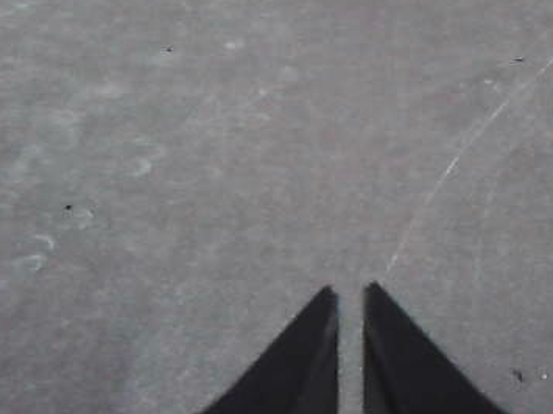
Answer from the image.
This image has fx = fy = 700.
(1) Compute the norm of the vector from pixel x=278, y=274 to pixel x=187, y=287. [mm] Tell me briefly.
Solution: Pixel x=278, y=274 and pixel x=187, y=287 sit about 36 mm from each other.
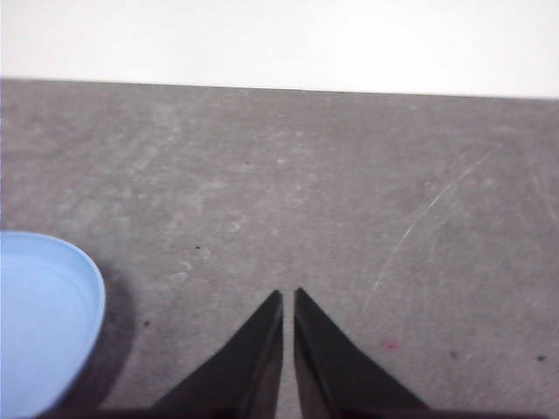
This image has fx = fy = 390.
(2) Compute the norm of the vector from pixel x=285, y=306 to pixel x=238, y=181. [mm] Tell me briefly.
Solution: Pixel x=285, y=306 and pixel x=238, y=181 sit about 181 mm from each other.
